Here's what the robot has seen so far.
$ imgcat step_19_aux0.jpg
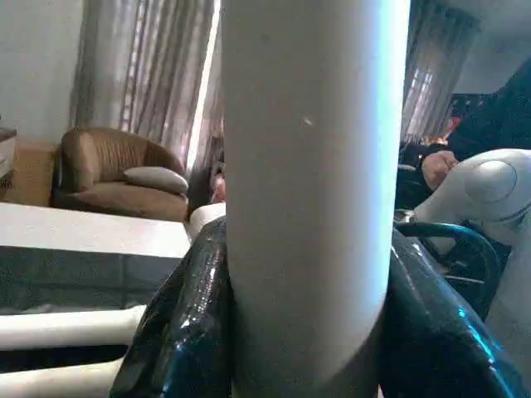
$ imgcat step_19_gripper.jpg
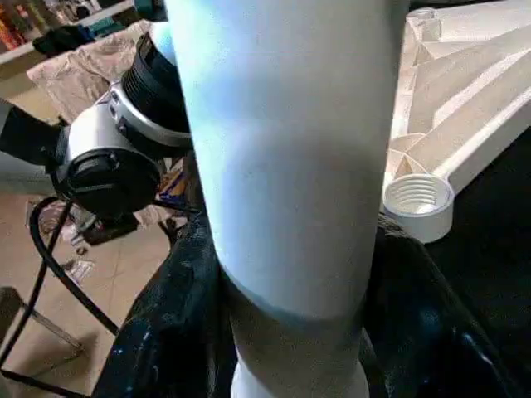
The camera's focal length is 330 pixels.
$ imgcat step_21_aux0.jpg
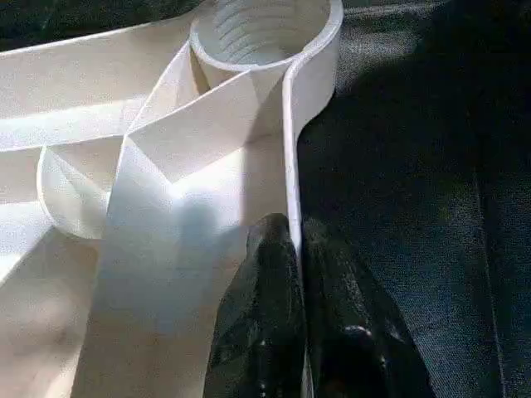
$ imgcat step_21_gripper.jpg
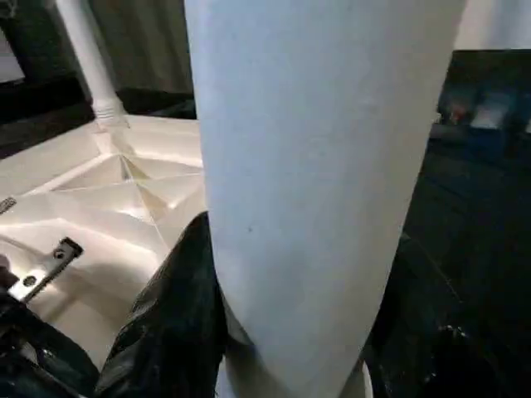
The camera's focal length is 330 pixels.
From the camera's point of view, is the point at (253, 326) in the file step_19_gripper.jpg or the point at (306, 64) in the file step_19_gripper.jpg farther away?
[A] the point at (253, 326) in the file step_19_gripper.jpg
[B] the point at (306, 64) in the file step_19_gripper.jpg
[A] the point at (253, 326) in the file step_19_gripper.jpg
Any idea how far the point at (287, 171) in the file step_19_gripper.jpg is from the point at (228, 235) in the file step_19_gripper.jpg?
1.9 centimetres
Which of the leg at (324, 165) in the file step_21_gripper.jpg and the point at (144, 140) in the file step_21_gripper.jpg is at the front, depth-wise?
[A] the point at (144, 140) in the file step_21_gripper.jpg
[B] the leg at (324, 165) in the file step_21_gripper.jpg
[B] the leg at (324, 165) in the file step_21_gripper.jpg
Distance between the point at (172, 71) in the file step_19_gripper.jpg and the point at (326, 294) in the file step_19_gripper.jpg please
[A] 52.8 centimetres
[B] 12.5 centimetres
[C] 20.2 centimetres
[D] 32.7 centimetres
[C] 20.2 centimetres
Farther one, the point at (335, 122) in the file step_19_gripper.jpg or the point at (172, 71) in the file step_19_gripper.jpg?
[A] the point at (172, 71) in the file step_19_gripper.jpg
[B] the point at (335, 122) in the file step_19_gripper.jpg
[A] the point at (172, 71) in the file step_19_gripper.jpg
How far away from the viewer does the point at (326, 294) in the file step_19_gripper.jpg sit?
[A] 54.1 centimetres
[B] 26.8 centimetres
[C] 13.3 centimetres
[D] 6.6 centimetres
[D] 6.6 centimetres
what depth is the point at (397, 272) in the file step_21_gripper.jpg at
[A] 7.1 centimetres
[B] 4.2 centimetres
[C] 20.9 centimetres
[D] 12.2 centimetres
[A] 7.1 centimetres
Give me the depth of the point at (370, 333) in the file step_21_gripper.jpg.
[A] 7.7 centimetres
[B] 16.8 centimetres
[A] 7.7 centimetres
